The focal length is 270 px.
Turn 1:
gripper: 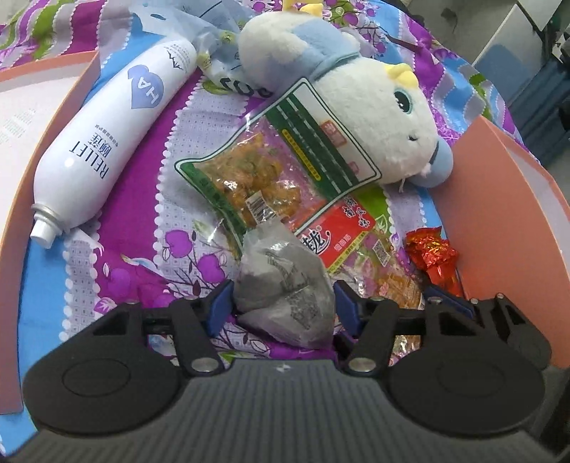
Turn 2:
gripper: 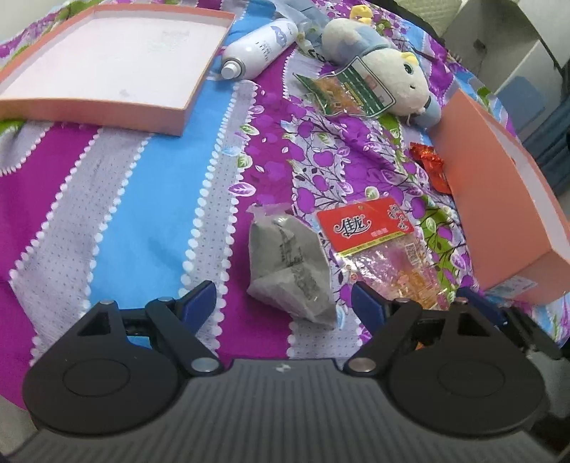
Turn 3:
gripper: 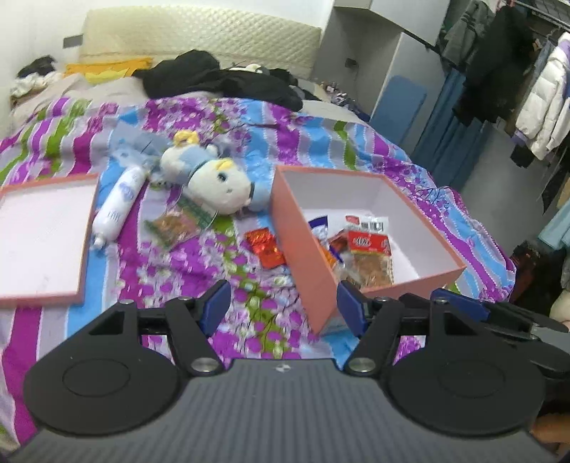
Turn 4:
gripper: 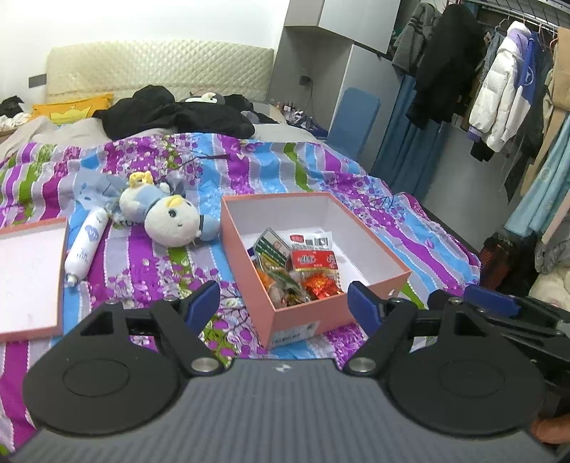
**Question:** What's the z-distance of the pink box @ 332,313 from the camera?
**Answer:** 0.433 m.

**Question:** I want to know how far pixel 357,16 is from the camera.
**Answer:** 1.514 m.

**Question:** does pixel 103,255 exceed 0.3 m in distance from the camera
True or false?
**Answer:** True.

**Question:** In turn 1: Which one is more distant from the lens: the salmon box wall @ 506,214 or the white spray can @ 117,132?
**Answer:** The salmon box wall.

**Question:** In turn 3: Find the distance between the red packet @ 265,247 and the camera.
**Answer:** 0.523 m.

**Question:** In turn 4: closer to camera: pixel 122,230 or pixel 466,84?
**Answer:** Pixel 122,230.

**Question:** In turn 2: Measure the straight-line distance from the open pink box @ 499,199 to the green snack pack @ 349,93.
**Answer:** 0.271 m.

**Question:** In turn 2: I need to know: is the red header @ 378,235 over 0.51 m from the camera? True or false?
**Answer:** False.

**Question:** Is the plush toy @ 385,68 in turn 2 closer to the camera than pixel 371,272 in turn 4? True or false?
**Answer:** True.

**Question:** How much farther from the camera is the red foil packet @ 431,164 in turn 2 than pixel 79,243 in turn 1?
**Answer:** 0.232 m.

